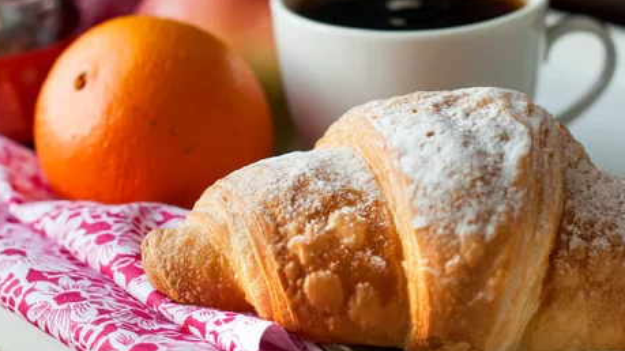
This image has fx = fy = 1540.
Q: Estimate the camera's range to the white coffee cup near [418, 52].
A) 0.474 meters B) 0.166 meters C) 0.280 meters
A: A
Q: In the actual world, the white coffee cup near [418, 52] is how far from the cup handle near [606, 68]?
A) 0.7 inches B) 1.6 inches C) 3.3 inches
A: C
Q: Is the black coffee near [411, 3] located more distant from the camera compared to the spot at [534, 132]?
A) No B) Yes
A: B
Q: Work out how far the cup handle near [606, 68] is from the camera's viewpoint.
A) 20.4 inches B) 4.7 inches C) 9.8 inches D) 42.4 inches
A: A
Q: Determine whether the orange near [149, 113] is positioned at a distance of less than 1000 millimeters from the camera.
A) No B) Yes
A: B
